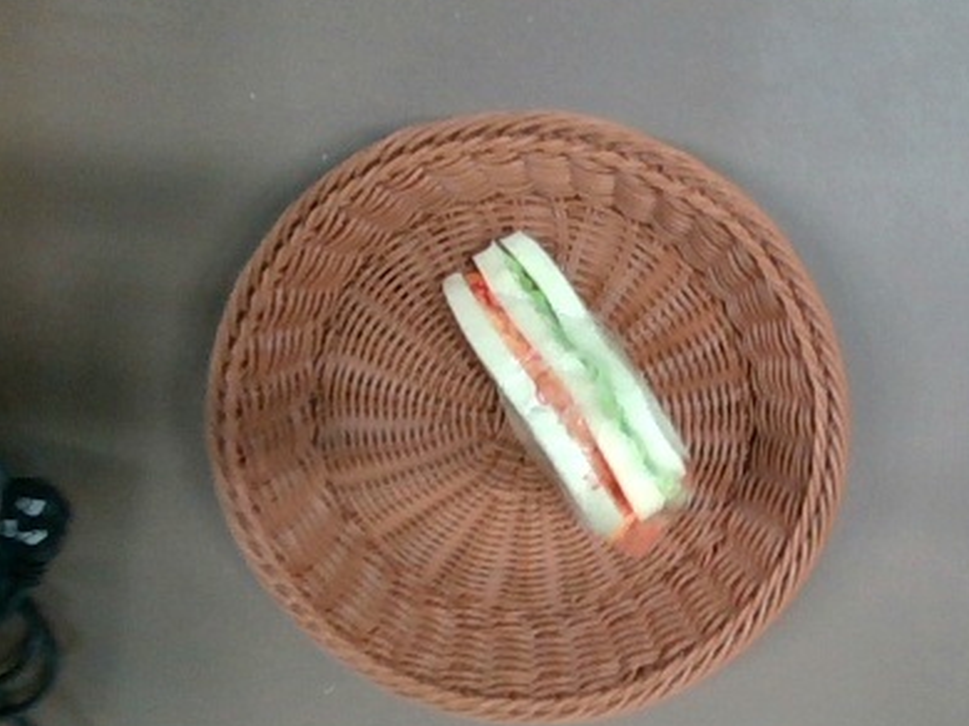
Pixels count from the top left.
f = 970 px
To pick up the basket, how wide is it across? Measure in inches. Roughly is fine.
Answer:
Maybe 11 inches.
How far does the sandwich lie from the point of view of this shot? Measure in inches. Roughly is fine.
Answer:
Roughly 15 inches from the viewpoint.
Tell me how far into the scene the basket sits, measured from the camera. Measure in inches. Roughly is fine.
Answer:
Looks like 20 inches.
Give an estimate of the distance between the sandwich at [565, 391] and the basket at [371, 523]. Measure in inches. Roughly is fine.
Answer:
My estimate is 6 inches.
